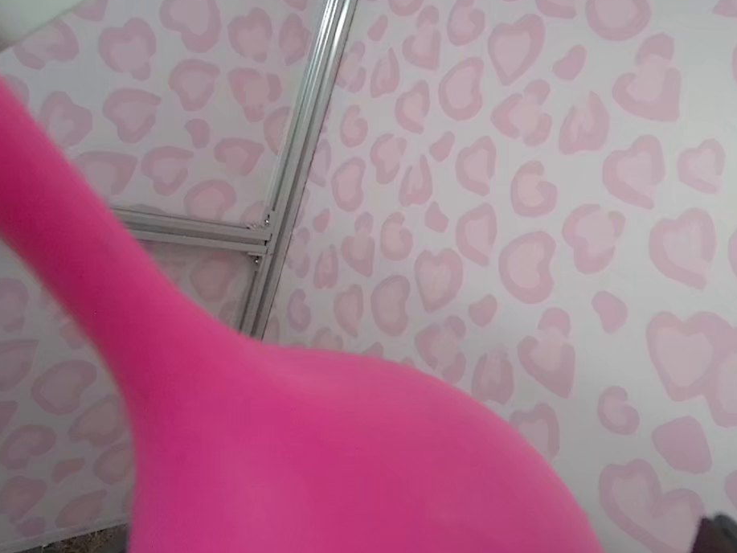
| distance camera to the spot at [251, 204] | 81.6 centimetres |
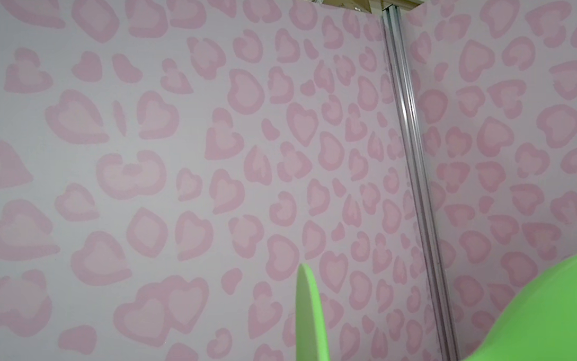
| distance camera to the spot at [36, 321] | 40.8 centimetres |
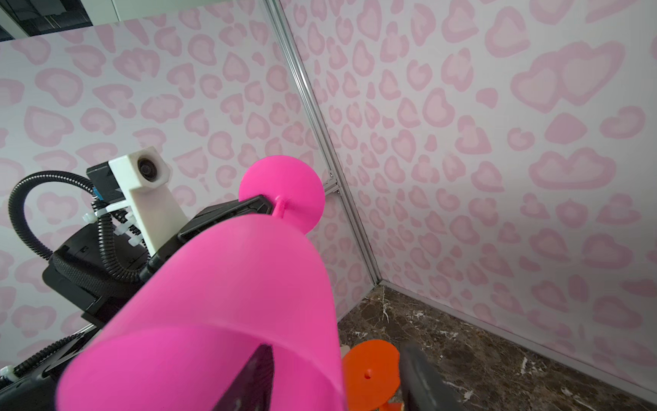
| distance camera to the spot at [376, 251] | 93.7 centimetres |
